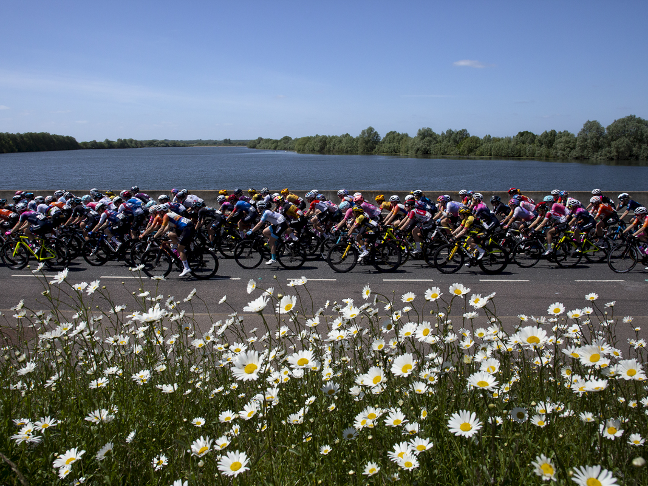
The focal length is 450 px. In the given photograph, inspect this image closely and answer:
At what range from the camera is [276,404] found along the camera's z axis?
278cm

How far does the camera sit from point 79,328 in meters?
2.87

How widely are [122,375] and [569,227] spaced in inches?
503

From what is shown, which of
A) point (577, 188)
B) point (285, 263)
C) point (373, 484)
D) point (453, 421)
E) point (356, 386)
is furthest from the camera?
point (577, 188)

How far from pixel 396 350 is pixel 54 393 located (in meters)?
2.47

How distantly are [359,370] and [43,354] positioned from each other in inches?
110

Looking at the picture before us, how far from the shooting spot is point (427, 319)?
7165mm

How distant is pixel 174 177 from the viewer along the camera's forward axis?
218 feet

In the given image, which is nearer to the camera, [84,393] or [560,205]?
[84,393]

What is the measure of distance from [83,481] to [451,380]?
2063mm

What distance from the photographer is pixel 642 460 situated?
4.00ft

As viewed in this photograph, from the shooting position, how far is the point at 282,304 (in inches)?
107

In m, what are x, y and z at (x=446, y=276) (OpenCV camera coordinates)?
(3.03, 0.84, 11.26)

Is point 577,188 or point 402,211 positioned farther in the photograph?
point 577,188

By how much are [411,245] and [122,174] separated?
69.4 m

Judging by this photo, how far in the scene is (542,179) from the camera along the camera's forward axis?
6281cm

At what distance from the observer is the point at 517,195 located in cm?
1456

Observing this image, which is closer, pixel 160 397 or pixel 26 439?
pixel 26 439

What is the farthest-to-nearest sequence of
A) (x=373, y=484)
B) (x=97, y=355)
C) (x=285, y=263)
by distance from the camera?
(x=285, y=263) > (x=97, y=355) > (x=373, y=484)

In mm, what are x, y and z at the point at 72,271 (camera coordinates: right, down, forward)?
(-6775, 761, 12061)

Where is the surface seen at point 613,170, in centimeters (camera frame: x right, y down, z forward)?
(4642, -1163, 7298)

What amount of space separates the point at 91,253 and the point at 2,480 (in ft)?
39.2

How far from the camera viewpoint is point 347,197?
15091 millimetres
